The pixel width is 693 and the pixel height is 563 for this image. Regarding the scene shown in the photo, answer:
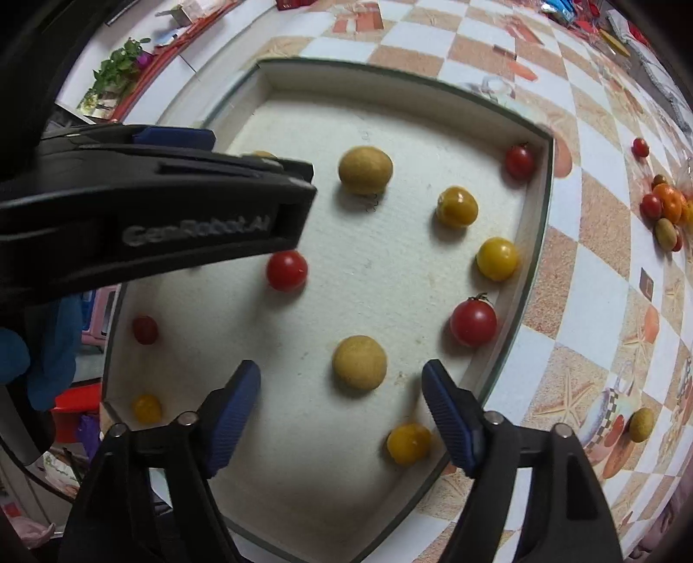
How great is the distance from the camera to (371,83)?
0.420ft

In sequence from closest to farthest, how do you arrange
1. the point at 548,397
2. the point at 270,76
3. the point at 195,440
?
the point at 195,440, the point at 548,397, the point at 270,76

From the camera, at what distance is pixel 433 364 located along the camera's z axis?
0.348 ft

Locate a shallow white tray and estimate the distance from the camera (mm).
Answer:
[535, 243], 101 mm

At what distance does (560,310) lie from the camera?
117 mm

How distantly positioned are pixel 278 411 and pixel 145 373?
116mm

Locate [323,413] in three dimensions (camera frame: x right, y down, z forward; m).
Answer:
(-0.009, 0.063, 0.132)

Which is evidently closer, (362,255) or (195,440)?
(195,440)

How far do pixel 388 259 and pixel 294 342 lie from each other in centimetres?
6.5

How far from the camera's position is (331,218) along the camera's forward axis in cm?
14.1

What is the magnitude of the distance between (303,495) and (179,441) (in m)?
0.108

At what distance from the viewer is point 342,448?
0.129 meters

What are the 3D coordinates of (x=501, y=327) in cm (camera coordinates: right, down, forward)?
(7.5, 1.5, 10.7)

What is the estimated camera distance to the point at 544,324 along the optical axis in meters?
0.119

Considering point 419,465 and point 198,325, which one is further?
point 198,325

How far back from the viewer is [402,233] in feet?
0.438

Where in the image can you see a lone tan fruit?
(641, 425)

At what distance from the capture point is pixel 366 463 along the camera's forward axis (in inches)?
4.97

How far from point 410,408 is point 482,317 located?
0.059 meters
